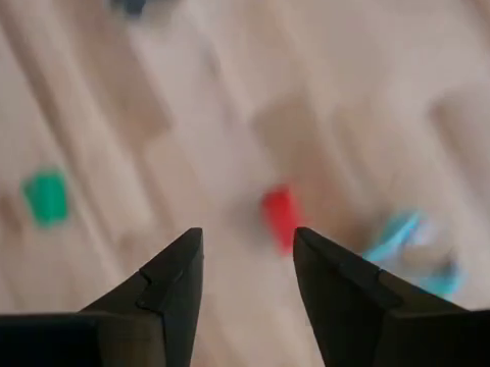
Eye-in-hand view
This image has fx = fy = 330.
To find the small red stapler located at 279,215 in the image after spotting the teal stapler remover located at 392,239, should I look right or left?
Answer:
left
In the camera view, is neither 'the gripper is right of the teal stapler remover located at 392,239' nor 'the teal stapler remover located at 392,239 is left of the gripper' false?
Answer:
no
